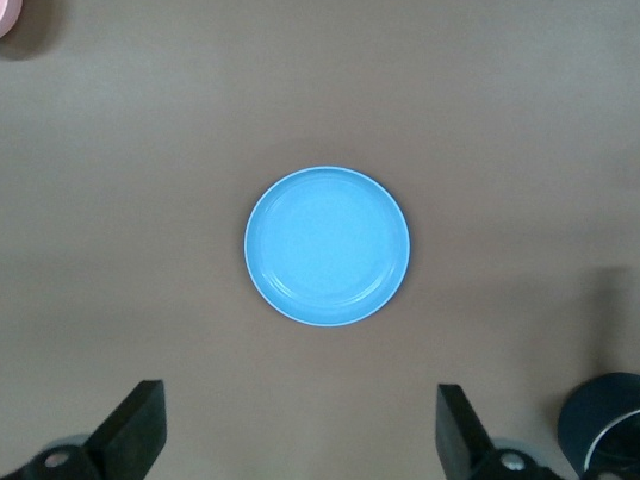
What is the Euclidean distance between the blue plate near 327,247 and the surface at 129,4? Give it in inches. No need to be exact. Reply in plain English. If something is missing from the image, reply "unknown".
It comes to 14 inches.

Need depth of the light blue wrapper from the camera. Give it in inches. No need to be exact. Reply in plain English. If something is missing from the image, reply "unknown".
unknown

